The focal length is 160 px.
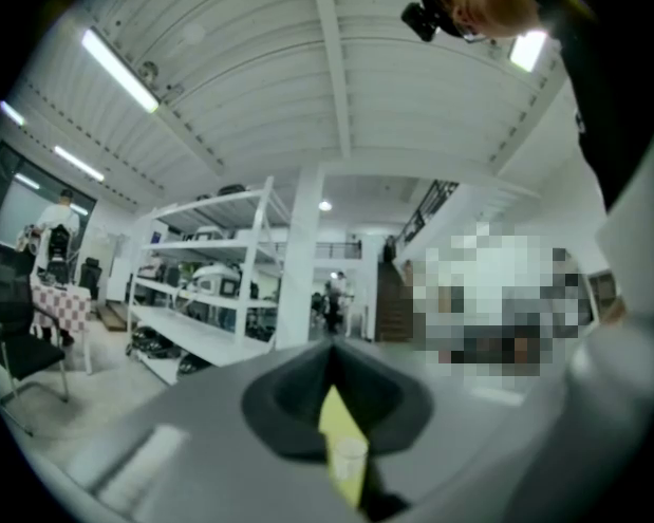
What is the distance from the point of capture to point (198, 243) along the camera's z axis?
1088 millimetres

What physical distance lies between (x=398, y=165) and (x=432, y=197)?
289.9cm

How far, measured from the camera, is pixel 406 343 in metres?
2.717

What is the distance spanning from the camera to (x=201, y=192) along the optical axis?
238.1 centimetres

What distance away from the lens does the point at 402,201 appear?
6.768 meters

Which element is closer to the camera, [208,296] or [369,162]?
[208,296]

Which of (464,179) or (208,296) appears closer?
(208,296)

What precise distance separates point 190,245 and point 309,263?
1.050 metres

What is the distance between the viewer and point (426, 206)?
408.7 centimetres

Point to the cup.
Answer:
(347,456)

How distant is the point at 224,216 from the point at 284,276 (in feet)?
3.066

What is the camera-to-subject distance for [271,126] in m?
1.415

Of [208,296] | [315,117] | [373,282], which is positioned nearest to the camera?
[208,296]

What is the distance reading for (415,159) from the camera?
1.543 metres

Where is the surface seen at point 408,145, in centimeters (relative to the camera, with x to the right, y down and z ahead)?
(94.6, -137.0, 150.3)

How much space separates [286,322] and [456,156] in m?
2.713

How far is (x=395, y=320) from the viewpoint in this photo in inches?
133.32

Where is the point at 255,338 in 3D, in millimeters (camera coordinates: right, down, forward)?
(-800, 855, 1583)
